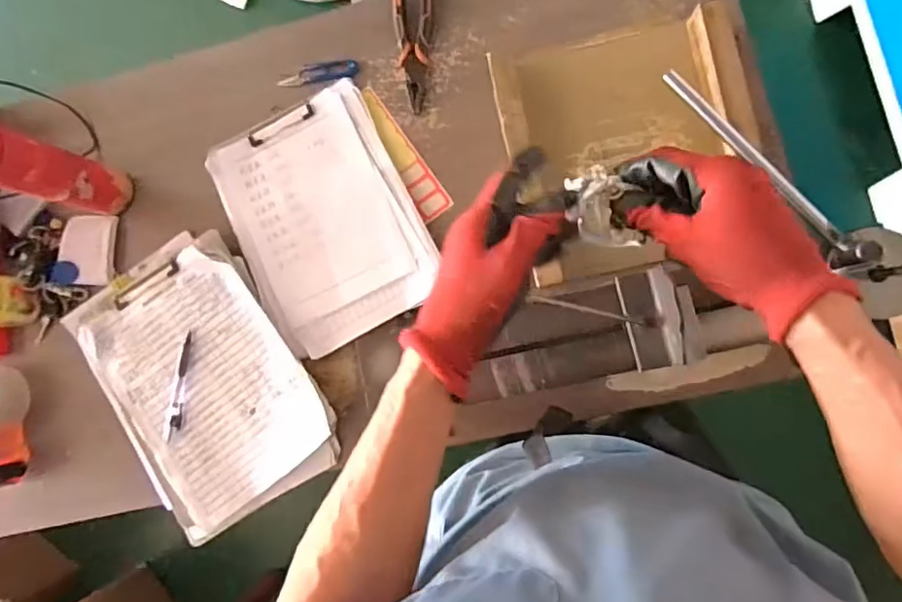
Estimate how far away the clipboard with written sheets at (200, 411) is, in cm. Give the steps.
Edge pixels: (133, 267), (273, 499)
Actual size ≈ 34.5 cm
Size in pixels = √((273 − 133)² + (499 − 267)²) = 271 px
Focal length ≈ 560 px
Depth = focal length × actual size / size in pixels = 560 × 34.5 / 271 = 71.3 cm
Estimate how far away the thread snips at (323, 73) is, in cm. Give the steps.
Edge pixels: (277, 82), (360, 67)
Actual size ≈ 11.6 cm
Size in pixels = √((360 − 277)² + (82 − 67)²) = 84 px
Depth = focal length × actual size / size in pixels = 560 × 11.6 / 84 = 77.3 cm
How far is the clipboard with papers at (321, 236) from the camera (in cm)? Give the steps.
Edge pixels: (271, 117), (376, 327)
Actual size ≈ 30.9 cm
Size in pixels = √((376 − 271)² + (327 − 117)²) = 235 px
Depth = focal length × actual size / size in pixels = 560 × 30.9 / 235 = 73.6 cm
